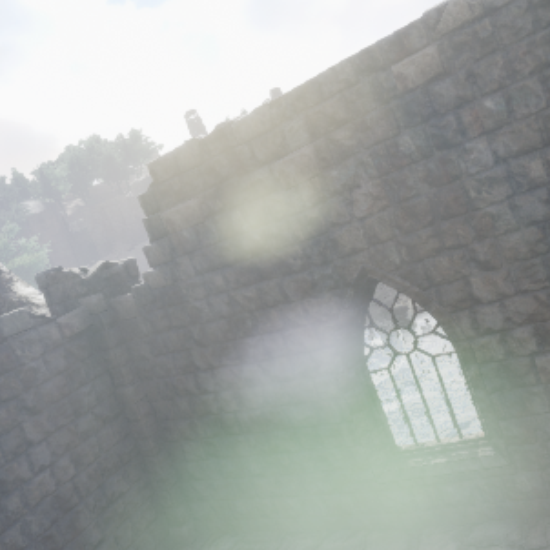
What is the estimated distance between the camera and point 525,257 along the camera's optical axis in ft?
23.9

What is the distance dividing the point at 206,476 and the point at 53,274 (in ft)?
15.5

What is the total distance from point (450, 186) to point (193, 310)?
15.6ft

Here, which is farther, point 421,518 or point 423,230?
point 421,518

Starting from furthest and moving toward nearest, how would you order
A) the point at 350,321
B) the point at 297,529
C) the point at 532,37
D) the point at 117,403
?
the point at 117,403
the point at 297,529
the point at 350,321
the point at 532,37

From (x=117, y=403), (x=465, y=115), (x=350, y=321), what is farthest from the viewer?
(x=117, y=403)

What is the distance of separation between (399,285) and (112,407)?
19.5 feet

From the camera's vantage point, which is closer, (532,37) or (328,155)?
(532,37)

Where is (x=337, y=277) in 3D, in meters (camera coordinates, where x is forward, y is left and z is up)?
(8.49, -0.92, -0.04)

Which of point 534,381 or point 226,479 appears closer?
point 534,381

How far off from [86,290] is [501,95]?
761 centimetres

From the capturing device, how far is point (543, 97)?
670 cm

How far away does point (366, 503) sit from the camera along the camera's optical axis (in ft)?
30.9

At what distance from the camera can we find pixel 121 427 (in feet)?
35.7

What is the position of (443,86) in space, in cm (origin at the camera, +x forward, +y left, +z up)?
(714, -207, 232)

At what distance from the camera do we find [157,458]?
10.9m

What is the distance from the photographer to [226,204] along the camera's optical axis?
356 inches

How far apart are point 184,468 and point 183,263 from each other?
4073mm

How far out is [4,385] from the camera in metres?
9.22

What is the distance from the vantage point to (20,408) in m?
9.35

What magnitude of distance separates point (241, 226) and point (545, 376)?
4.79 metres

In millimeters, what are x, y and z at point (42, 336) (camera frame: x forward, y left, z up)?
(10008, 3956, -1042)

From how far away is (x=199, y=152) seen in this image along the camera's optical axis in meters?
8.93
